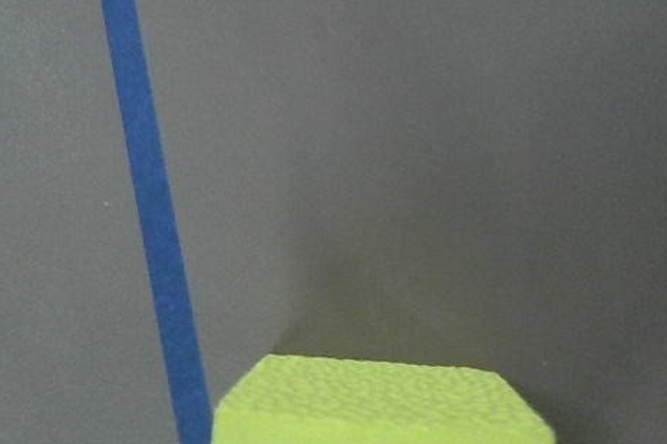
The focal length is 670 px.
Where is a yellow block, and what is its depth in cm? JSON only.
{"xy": [307, 420], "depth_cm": 12.3}
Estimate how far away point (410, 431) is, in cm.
12.1
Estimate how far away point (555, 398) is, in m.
0.179
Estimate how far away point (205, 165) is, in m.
0.195
